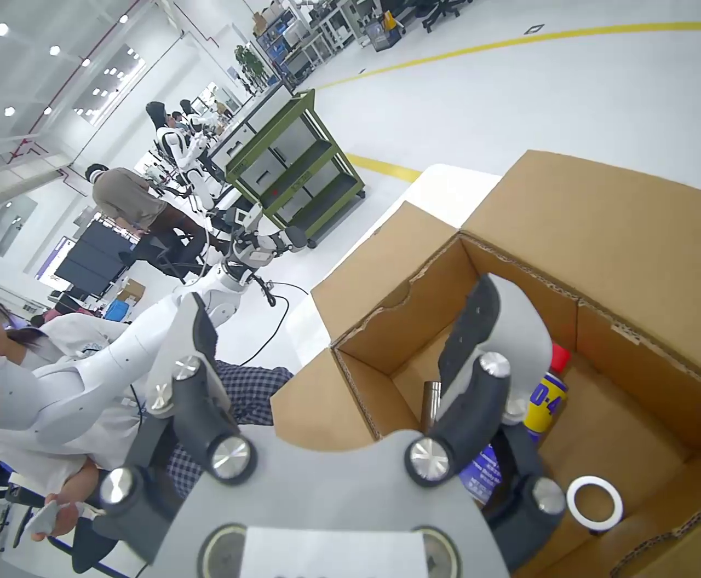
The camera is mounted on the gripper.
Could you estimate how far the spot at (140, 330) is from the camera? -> That's 49.8 centimeters.
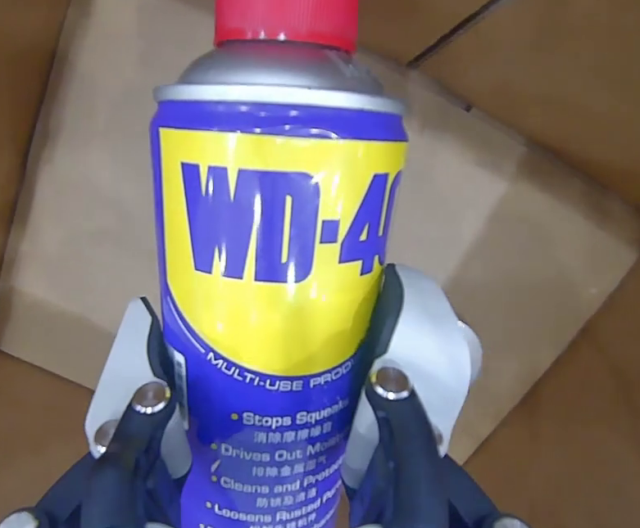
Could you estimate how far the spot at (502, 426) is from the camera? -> That's 22.5 centimeters.
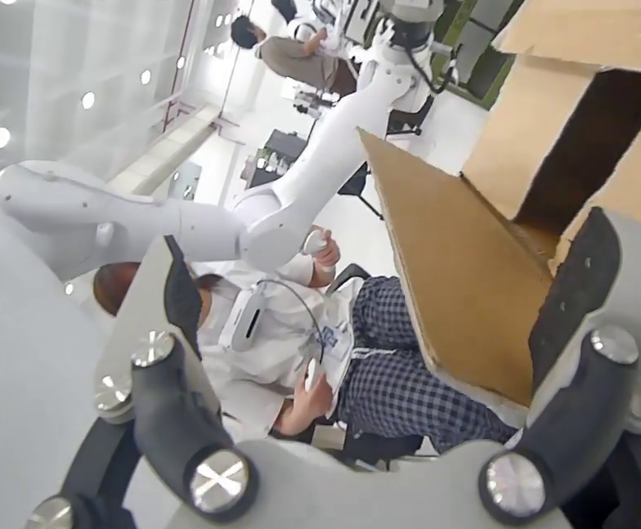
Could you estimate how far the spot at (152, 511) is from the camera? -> That's 32.3 centimeters.
